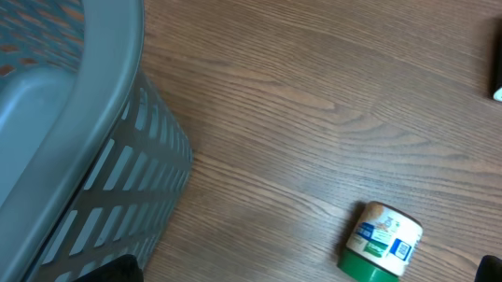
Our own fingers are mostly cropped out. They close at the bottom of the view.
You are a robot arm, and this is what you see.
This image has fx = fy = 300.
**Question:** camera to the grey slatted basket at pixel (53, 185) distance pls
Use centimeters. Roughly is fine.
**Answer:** 9 centimeters.

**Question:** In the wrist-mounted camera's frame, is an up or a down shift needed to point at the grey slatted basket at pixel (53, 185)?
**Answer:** Up.

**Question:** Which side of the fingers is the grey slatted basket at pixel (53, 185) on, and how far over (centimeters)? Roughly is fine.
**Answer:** Left: 7 centimeters.

